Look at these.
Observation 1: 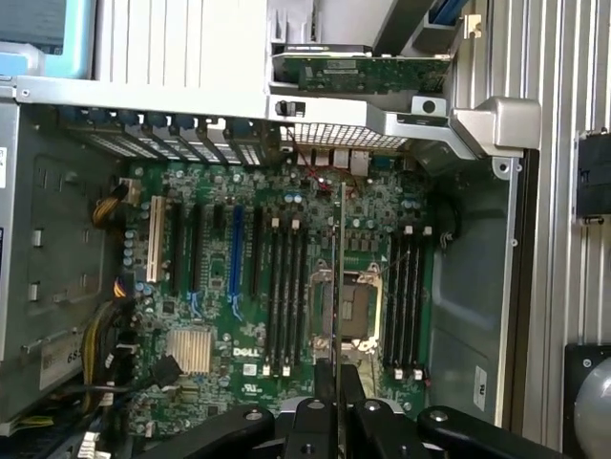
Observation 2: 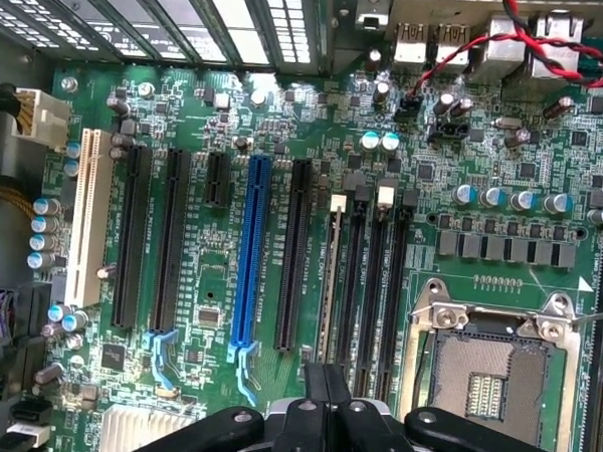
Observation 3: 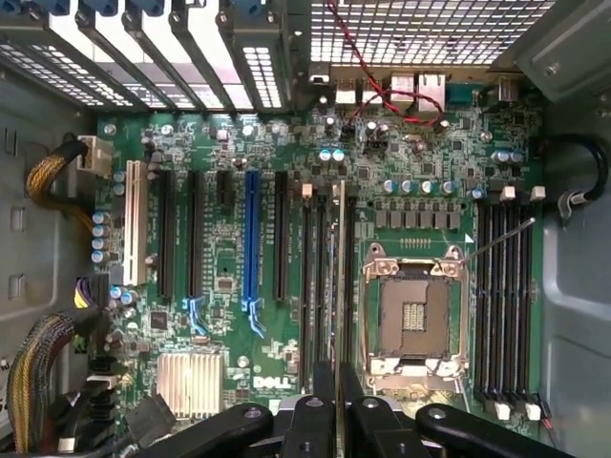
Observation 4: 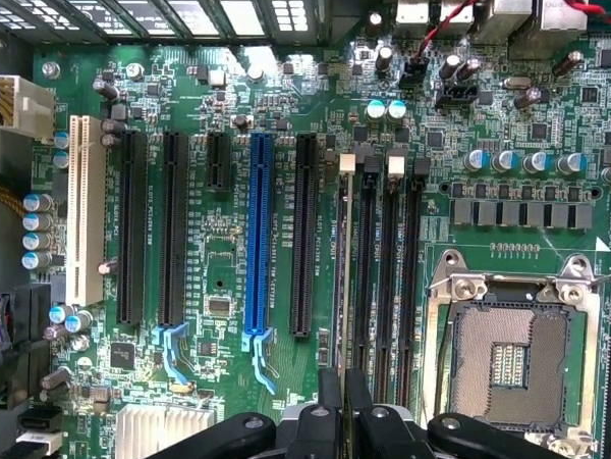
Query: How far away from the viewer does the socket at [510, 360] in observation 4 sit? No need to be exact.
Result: The depth is 180mm.
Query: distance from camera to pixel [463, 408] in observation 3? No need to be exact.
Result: Around 266mm.
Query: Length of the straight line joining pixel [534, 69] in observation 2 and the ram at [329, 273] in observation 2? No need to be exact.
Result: About 120mm apart.
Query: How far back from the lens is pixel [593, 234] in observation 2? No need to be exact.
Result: I'd say 182mm.
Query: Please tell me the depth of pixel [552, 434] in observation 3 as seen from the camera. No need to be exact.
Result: Looks like 252mm.
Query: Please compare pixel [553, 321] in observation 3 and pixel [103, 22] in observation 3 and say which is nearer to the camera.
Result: The closer one is pixel [103, 22] in observation 3.
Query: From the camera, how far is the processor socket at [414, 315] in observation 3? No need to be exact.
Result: Around 267mm.
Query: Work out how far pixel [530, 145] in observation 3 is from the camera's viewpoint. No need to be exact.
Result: Maybe 267mm.
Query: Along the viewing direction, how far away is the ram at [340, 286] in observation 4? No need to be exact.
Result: 185mm or so.
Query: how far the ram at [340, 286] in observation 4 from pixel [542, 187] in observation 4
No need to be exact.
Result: Around 102mm, point to point.
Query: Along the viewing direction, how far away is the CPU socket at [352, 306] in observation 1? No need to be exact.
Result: Depth: 395mm.
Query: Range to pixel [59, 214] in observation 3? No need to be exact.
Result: Around 245mm.
